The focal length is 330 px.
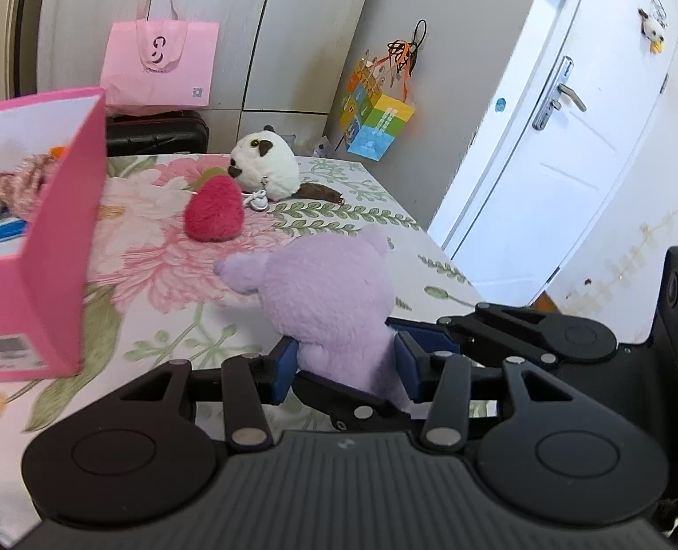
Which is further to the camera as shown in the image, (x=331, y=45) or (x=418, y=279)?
(x=331, y=45)

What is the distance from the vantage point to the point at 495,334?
0.150 metres

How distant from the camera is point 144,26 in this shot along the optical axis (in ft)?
1.858

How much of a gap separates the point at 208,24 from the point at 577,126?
1.076 metres

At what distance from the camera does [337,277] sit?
5.98 inches

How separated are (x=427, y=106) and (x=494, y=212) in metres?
0.350

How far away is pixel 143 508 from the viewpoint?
38 millimetres

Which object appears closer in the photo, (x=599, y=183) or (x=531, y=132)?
(x=531, y=132)

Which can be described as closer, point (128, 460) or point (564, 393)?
point (128, 460)

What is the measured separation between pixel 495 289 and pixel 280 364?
1245mm

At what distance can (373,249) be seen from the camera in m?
0.176

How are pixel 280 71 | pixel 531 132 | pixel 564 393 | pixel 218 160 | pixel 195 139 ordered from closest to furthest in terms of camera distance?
pixel 564 393 < pixel 218 160 < pixel 531 132 < pixel 195 139 < pixel 280 71

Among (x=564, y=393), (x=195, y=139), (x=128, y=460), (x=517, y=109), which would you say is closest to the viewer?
(x=128, y=460)

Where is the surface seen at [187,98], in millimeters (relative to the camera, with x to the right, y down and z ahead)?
(-398, -458, 712)

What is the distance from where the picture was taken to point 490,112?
60.6cm

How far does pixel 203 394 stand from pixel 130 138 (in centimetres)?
84.1

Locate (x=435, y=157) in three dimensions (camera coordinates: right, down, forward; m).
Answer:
(0.236, -0.286, 0.752)

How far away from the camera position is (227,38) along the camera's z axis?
0.762m

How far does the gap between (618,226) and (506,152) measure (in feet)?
2.938

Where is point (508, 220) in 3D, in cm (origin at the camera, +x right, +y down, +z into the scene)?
(51.3, -16.1, 90.1)

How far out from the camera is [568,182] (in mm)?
877

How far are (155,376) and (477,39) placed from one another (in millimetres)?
834

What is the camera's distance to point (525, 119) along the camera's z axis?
0.640 m
